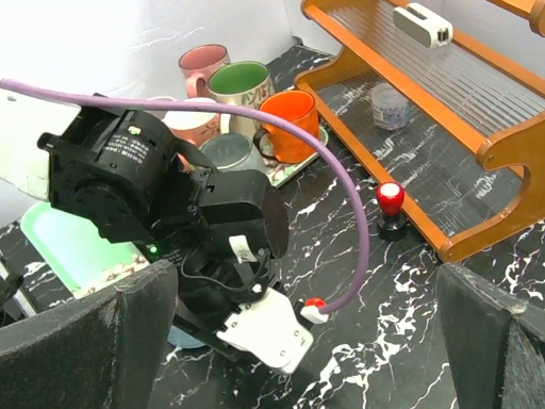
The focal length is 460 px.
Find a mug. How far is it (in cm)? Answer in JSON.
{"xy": [200, 62], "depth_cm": 78.1}
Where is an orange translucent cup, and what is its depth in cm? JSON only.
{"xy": [288, 104], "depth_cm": 72.5}
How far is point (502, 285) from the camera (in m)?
0.541
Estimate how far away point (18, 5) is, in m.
0.674
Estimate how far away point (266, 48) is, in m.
1.041
